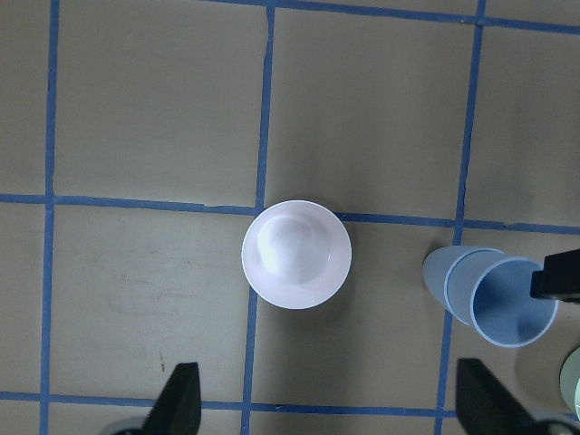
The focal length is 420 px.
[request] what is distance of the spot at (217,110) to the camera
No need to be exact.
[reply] The camera is separated from the spot at (217,110) by 0.48 m.
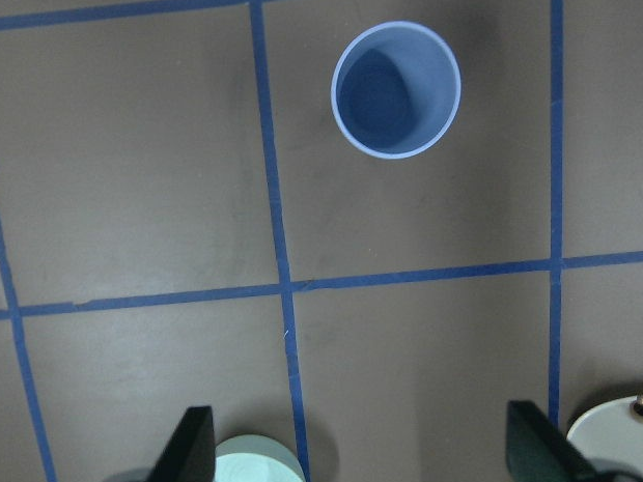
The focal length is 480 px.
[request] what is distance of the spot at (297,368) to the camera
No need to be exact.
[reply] The camera is separated from the spot at (297,368) by 0.44 m.
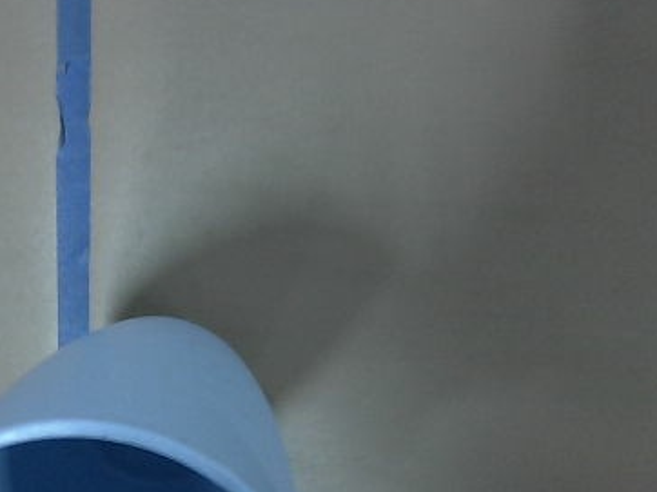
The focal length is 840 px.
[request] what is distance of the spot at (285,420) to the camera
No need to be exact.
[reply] The camera is separated from the spot at (285,420) by 0.25 m.
